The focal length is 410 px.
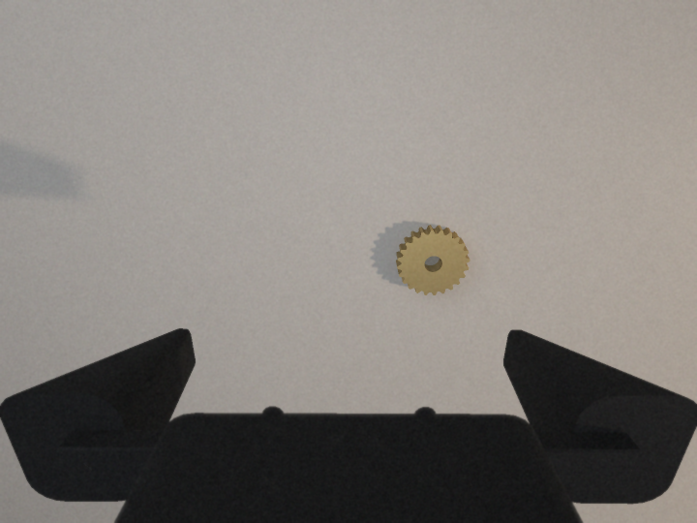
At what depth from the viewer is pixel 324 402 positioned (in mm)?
293

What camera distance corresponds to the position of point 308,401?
29.3 centimetres

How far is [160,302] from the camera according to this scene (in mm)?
260

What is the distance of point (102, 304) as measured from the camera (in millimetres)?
261

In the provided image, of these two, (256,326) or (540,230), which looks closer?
(540,230)

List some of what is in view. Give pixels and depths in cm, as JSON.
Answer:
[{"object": "gear", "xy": [428, 248], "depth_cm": 23.2}]

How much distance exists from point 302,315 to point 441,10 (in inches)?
7.12

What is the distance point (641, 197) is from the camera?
22.6 cm

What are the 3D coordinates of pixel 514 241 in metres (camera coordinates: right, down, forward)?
(0.096, -0.011, 0.239)

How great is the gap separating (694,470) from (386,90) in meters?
0.362

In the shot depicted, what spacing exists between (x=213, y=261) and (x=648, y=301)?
0.265 metres

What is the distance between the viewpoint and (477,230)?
0.236 metres

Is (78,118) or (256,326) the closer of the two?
(78,118)

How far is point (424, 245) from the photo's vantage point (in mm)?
231

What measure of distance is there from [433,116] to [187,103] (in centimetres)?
12.5

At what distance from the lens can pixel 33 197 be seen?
0.232m

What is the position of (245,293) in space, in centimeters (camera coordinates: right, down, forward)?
(-6.4, 2.0, 25.6)

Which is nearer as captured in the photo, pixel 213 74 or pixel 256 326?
pixel 213 74
